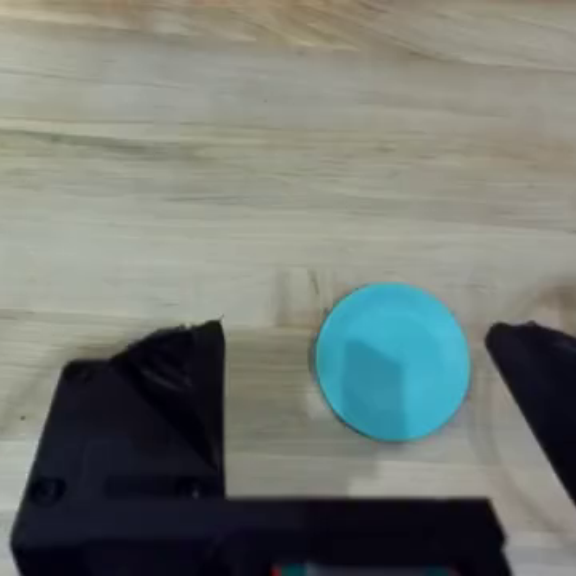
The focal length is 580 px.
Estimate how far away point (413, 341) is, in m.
0.43
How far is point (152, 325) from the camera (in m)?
0.43
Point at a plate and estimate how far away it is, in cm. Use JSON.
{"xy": [391, 364], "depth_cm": 43.1}
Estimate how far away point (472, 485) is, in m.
0.42
